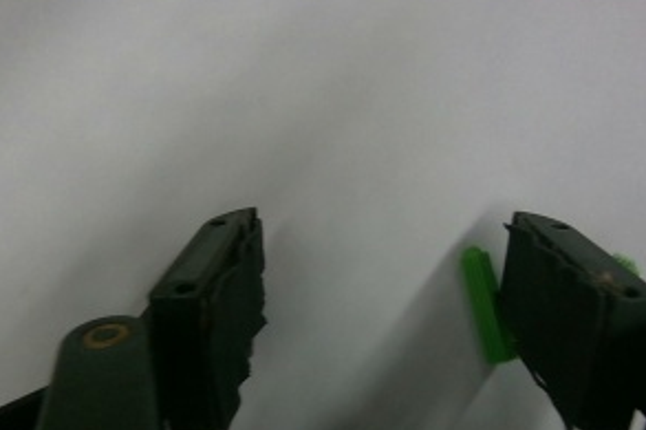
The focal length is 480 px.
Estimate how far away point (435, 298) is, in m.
0.109
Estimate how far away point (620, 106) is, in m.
0.118
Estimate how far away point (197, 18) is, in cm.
12.1
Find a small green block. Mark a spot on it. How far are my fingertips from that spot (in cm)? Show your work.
Where the fingertips would meet: pixel (380, 263), depth ≈ 11.4 cm
Small green block: pixel (477, 263), depth ≈ 10.6 cm
Forward = object depth − fingertip depth = 10.6 − 11.4 = -0.8 cm
Right of the fingertips ≈ 2.1 cm
Down from the fingertips ≈ -0.1 cm
Straight-line distance = √(forward² + right² + down²) = √((-0.8)² + 2.1² + (-0.1)²) = 2.2 cm
